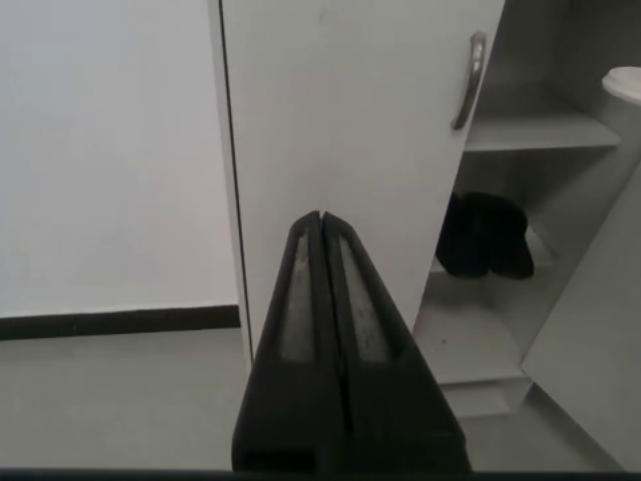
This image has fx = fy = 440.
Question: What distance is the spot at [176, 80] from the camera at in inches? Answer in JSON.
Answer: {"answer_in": 24}

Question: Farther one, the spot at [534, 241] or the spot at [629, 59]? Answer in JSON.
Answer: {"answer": "spot at [534, 241]"}

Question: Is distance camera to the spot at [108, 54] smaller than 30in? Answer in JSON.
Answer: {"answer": true}

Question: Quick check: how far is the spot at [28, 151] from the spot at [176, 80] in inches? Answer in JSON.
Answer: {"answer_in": 10}

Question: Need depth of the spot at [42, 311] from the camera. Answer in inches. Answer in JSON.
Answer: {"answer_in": 33}

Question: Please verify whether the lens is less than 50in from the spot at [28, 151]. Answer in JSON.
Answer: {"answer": true}

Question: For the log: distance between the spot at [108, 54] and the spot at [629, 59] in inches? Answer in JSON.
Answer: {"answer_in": 25}

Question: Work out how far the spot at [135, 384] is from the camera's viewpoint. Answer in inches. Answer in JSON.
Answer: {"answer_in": 32}

